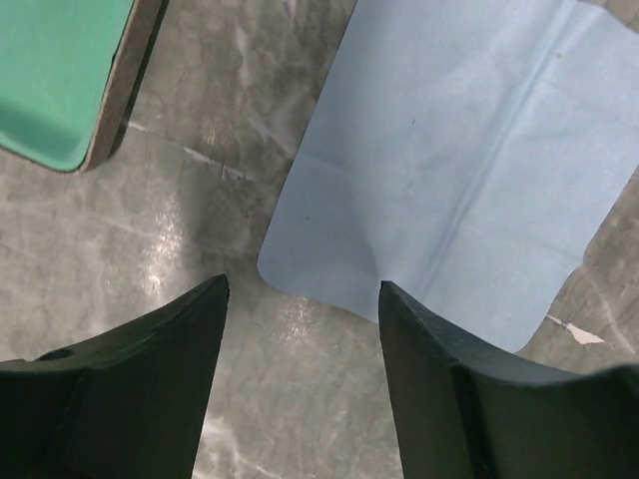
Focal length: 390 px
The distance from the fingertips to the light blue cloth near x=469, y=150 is 8 centimetres.
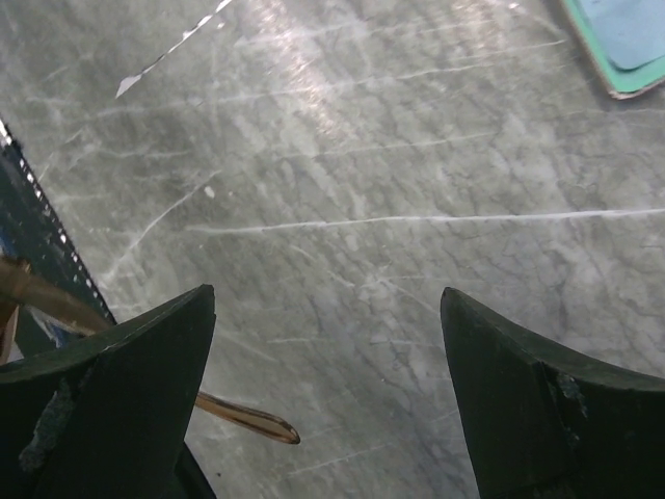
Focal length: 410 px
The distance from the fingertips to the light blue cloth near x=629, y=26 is 17 centimetres.
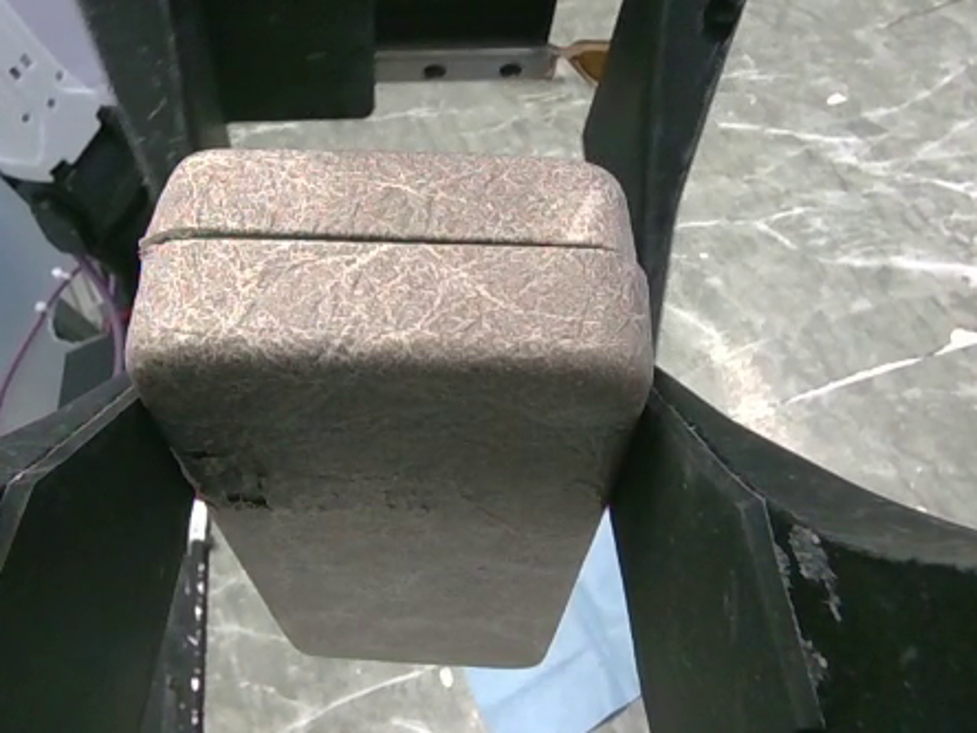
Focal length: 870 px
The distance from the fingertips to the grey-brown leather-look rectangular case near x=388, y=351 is 5 centimetres.
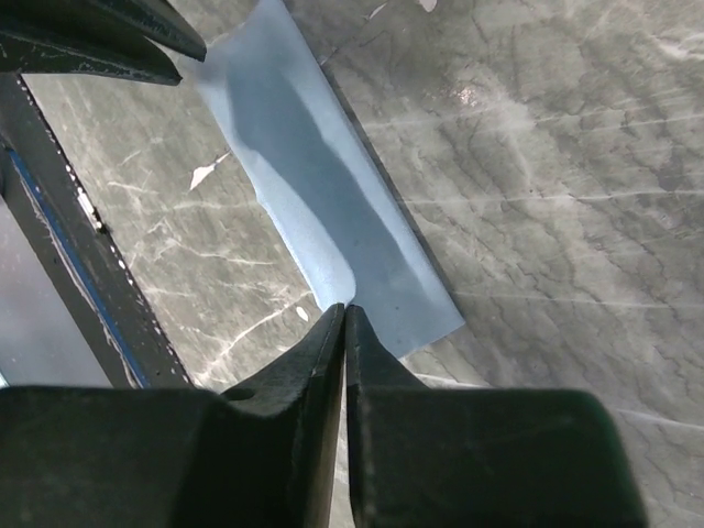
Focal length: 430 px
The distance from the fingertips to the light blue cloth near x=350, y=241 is 4 centimetres.
